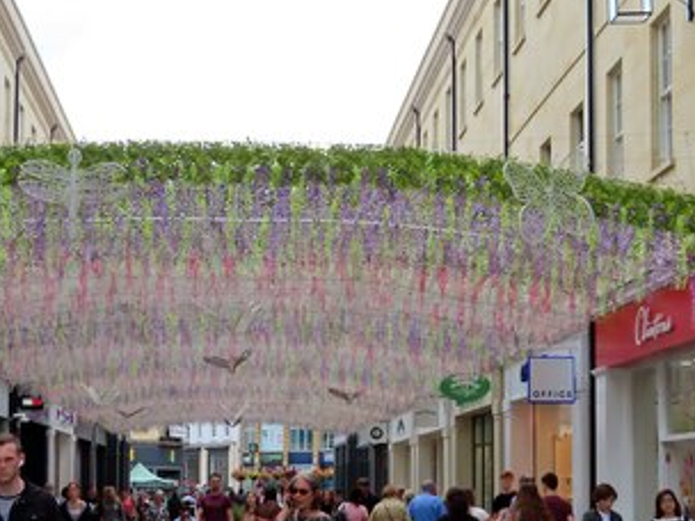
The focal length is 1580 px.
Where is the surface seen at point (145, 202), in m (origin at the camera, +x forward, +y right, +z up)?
(13.46, -1.73, 0.50)

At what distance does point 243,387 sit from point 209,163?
60.6 feet

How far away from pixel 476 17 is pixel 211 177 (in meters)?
19.5

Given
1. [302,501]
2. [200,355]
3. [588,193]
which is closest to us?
[302,501]

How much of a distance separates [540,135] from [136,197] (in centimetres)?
1249

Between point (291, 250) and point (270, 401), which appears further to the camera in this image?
point (270, 401)

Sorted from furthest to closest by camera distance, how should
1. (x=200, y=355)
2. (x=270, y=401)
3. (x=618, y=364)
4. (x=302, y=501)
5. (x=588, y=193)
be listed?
1. (x=270, y=401)
2. (x=200, y=355)
3. (x=618, y=364)
4. (x=588, y=193)
5. (x=302, y=501)

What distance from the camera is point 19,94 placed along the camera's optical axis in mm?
35448

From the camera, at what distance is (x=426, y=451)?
4096cm

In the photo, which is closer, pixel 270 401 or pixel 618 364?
pixel 618 364

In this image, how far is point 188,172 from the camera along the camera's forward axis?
13005mm

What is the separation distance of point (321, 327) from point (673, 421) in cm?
514

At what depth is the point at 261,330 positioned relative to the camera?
2213cm

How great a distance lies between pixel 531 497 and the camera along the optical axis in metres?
14.9

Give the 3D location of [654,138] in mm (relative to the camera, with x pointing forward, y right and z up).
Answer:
(18605, 3505, 1389)

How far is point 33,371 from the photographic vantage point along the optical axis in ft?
84.4

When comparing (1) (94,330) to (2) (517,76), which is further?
(2) (517,76)

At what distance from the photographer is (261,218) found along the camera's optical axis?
13678 millimetres

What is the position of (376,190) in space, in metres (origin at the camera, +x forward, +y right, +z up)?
(13.28, 0.23, 0.58)

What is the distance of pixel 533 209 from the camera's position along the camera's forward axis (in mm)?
13655

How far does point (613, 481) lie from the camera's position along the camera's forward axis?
2016cm

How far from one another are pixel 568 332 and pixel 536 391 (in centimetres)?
157

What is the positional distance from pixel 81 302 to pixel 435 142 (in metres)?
19.9
